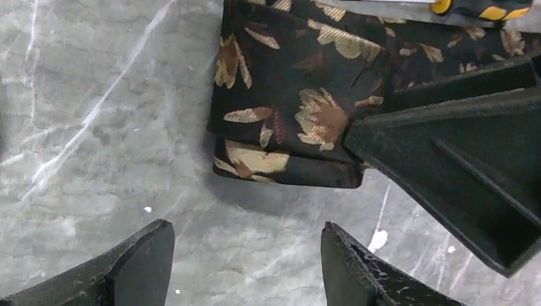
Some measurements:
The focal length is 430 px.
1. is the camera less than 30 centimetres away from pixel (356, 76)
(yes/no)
Yes.
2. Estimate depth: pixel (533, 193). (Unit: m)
0.145 metres.
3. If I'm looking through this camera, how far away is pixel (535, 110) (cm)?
14.0 centimetres.
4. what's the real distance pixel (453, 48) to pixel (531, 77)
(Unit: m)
0.122 metres.
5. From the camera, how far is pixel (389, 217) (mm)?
281 millimetres.
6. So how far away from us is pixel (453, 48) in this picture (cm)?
29.3 centimetres.
